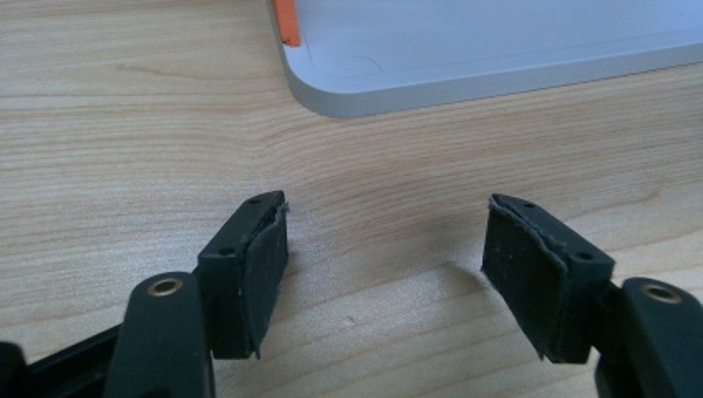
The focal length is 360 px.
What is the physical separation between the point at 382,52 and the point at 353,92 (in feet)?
0.101

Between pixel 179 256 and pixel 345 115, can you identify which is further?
pixel 345 115

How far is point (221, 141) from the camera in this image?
0.422 feet

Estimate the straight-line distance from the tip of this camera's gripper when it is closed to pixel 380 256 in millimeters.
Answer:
10

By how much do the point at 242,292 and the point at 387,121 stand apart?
0.306 feet

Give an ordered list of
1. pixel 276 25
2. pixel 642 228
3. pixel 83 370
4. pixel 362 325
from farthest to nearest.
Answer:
1. pixel 276 25
2. pixel 642 228
3. pixel 362 325
4. pixel 83 370

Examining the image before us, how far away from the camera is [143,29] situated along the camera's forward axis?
15.6 centimetres

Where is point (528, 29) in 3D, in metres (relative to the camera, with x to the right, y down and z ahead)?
(0.082, -0.079, 0.165)

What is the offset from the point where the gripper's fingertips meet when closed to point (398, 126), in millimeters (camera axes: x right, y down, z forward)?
(8, -35, 25)

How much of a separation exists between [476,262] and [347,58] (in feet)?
0.302

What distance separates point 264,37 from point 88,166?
0.289 feet

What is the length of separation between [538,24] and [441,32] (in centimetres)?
4.9

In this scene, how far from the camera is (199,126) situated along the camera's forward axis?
13.1 centimetres

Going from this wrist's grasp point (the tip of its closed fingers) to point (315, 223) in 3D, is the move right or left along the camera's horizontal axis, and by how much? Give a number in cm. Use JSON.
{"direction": "left", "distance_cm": 2.1}

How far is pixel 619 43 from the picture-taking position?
0.163 m

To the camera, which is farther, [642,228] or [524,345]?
[642,228]

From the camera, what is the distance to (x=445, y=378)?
0.095 meters

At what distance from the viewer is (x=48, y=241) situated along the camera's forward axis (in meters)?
0.106

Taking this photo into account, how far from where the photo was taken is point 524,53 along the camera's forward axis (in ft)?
0.511

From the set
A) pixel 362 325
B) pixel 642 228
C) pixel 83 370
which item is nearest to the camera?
pixel 83 370

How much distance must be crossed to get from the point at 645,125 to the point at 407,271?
125mm

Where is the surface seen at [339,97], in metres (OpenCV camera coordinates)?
(-0.005, -0.037, 0.131)

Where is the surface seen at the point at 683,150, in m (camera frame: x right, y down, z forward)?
(0.133, -0.020, 0.143)

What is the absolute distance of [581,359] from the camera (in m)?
0.068

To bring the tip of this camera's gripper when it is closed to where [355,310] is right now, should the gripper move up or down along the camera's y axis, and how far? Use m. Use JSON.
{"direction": "down", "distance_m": 0.024}

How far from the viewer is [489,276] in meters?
0.105

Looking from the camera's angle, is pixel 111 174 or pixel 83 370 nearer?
pixel 83 370
